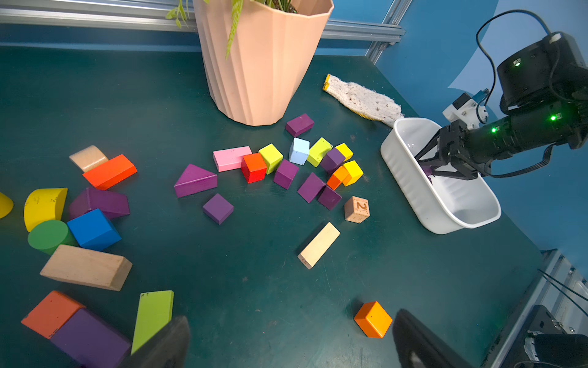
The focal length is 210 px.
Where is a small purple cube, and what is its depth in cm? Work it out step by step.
Location: (218, 208)
Edges: (209, 200), (227, 217)
Size in pixels = sqrt((227 - 209)**2 + (217 - 200)**2) = 25 px
Real size ~ 3.3 cm
Depth = focal length * real size / size in pixels = 210 * 3.3 / 25 = 27.7 cm
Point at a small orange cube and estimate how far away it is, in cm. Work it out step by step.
Location: (372, 319)
Edges: (362, 330), (385, 311)
Size in pixels = sqrt((385 - 362)**2 + (330 - 311)**2) = 30 px
Real size ~ 3.8 cm
Depth = focal length * real size / size in pixels = 210 * 3.8 / 30 = 26.6 cm
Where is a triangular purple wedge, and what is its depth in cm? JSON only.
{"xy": [194, 181], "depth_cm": 27.8}
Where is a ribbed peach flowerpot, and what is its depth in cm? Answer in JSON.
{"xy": [261, 63], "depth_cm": 28.2}
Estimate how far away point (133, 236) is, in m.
0.250
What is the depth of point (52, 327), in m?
0.186
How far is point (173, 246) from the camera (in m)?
0.258
